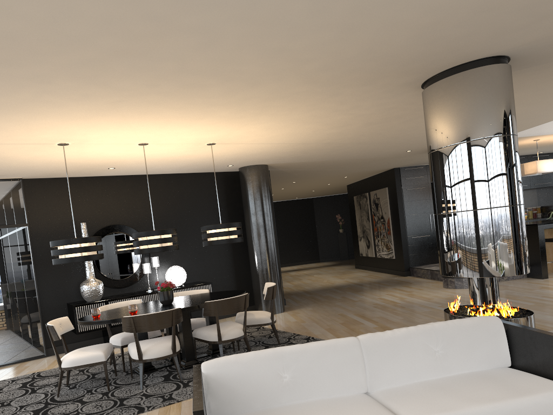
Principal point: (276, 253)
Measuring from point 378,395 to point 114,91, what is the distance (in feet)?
9.73

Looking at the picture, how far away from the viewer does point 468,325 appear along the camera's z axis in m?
3.02

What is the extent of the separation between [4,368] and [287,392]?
5.72 m

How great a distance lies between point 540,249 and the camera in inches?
359

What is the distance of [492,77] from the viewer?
3.97 meters

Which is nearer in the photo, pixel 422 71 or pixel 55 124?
pixel 422 71

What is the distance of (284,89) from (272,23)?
53.7 inches

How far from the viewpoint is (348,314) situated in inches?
312

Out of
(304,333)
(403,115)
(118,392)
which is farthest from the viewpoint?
(304,333)

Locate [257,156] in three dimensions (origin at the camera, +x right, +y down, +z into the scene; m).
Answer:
(-0.31, -1.56, 7.74)

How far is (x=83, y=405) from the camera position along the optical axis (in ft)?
15.5

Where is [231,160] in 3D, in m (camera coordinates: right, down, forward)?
(-0.73, -1.52, 7.82)

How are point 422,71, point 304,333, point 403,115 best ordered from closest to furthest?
point 422,71
point 403,115
point 304,333

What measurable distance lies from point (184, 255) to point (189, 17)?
6.15 meters

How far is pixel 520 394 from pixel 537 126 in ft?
26.8

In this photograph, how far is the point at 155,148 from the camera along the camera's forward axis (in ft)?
20.2

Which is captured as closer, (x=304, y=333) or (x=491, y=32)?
(x=491, y=32)

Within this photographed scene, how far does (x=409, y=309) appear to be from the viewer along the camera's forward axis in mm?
7685

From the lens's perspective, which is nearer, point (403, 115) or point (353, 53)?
point (353, 53)

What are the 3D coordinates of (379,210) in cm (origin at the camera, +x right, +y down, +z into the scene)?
(282, -117, 1301)

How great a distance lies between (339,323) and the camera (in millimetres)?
7225

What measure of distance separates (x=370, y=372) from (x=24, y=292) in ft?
20.1

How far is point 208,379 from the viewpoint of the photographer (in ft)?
8.91
